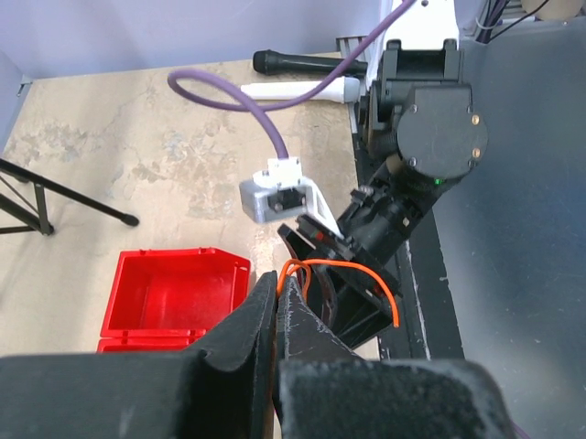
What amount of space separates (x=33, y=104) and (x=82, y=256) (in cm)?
42.3

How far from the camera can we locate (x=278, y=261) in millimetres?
565

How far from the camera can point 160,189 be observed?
0.64 metres

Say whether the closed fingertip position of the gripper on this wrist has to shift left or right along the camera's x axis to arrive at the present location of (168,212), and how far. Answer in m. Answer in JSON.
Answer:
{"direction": "left", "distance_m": 0.219}

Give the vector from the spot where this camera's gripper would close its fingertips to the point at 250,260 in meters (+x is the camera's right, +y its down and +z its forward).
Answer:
(-0.069, 0.036, 0.421)

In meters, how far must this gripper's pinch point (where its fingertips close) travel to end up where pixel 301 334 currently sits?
0.07

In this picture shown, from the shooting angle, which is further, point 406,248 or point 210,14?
point 210,14

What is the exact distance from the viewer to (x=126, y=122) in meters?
0.73

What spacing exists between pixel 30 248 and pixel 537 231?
0.83 m

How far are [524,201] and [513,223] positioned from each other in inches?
1.87

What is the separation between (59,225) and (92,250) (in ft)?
0.30

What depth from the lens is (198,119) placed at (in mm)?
714

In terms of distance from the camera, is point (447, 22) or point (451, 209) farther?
point (451, 209)

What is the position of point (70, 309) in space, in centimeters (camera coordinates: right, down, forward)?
(-36.0, 13.7, 55.5)

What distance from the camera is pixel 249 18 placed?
73.1 centimetres

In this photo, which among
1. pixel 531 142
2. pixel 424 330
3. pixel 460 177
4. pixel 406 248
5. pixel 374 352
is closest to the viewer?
pixel 374 352

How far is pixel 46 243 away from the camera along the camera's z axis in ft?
2.01

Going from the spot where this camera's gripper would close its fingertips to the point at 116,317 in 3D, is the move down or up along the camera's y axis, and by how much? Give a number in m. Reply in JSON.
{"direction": "down", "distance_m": 0.104}

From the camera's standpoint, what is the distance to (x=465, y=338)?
485 millimetres

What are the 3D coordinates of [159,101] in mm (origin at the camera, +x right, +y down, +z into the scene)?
(-293, -256, 747)

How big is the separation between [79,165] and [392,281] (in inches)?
25.93

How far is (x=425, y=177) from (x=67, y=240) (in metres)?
0.62

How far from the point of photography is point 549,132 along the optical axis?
625 millimetres

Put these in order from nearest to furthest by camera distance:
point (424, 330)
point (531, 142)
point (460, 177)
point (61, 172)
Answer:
point (460, 177), point (424, 330), point (531, 142), point (61, 172)

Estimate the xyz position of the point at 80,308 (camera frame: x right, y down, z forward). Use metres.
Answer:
(-0.343, 0.136, 0.555)

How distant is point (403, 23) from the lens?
296 millimetres

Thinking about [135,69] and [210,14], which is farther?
[135,69]
